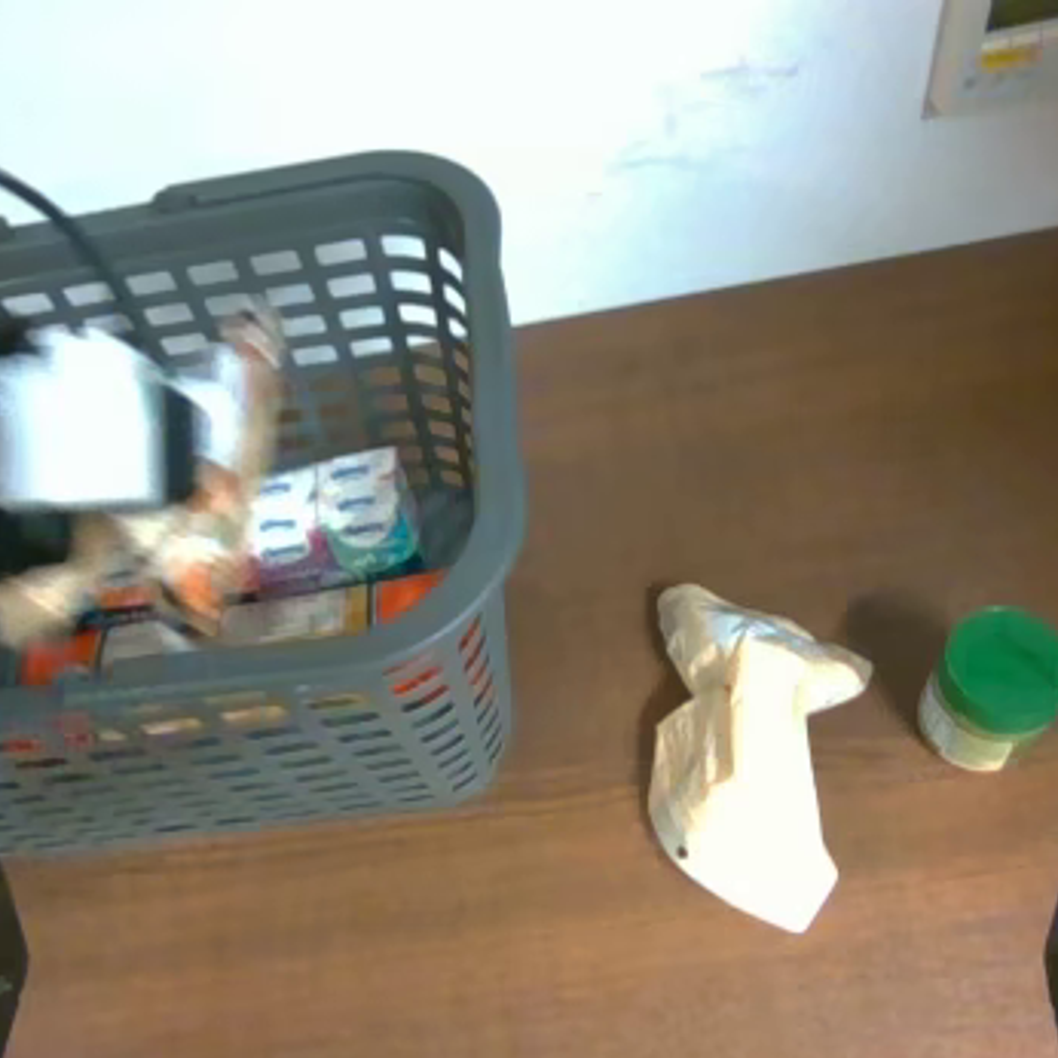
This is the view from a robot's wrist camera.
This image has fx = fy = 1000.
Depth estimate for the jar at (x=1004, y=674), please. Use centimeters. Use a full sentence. From the lens, the jar at (x=1004, y=674) is about 52.4 centimeters away.
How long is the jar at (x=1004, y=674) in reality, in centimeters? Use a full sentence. The estimated length of the jar at (x=1004, y=674) is 9.7 centimeters.
